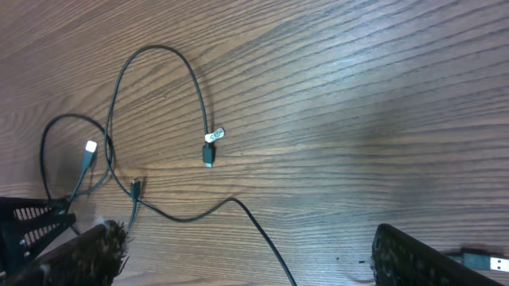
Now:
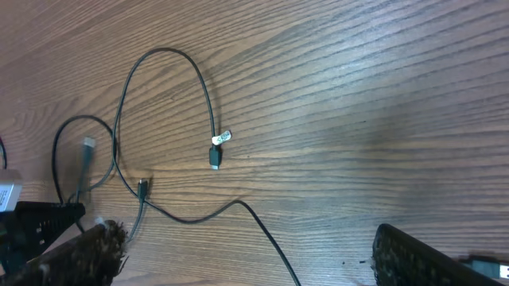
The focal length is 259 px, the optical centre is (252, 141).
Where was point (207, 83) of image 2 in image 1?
[199, 80]
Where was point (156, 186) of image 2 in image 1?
[149, 185]
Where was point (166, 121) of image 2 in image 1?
[159, 120]
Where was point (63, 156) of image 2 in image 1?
[54, 156]
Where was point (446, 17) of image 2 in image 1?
[436, 12]
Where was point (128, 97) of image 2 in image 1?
[120, 95]
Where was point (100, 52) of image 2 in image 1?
[91, 50]
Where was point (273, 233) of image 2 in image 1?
[267, 230]
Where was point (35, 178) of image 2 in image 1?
[26, 179]
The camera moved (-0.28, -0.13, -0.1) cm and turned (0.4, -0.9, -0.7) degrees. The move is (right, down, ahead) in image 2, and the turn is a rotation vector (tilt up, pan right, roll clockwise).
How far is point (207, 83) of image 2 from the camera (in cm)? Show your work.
Match in image 1: (199, 80)
Lens distortion: small
Corrected for the turn = (199, 80) rotated by (-0.4, 0.9, 0.7) degrees = (204, 81)
Disparity in x = 204 - 207 = -3 px, too small to triangulate
Depth by eye ≈ 29.4 cm
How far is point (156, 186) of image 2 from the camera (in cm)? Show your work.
Match in image 1: (149, 185)
Lens distortion: small
Corrected for the turn = (149, 185) rotated by (-0.4, 0.9, 0.7) degrees = (153, 185)
Disparity in x = 153 - 156 = -3 px, too small to triangulate
Depth by eye ≈ 35.4 cm
